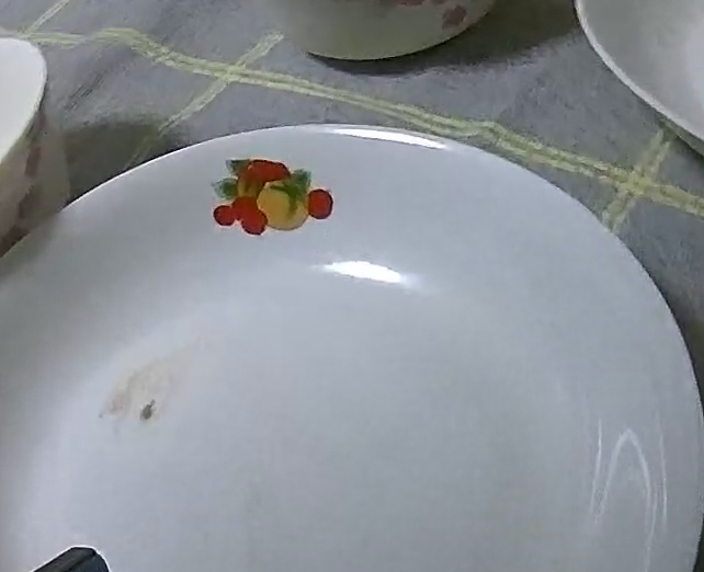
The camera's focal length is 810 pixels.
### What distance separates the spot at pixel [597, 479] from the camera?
roughly 14.2 cm

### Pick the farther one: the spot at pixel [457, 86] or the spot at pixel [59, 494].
the spot at pixel [457, 86]

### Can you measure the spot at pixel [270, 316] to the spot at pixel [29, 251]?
roughly 6.7 cm

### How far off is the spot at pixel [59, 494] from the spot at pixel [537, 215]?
roughly 12.8 cm

